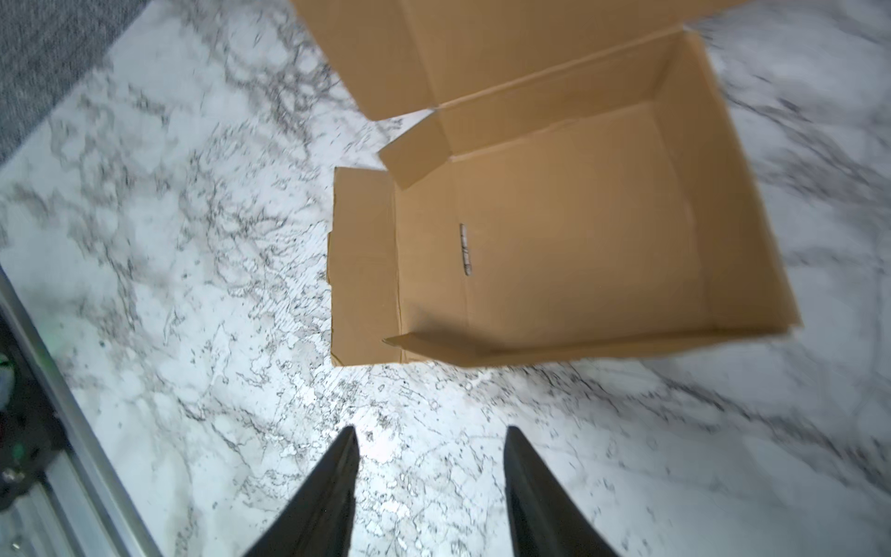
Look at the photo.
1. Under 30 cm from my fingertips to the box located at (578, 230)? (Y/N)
Y
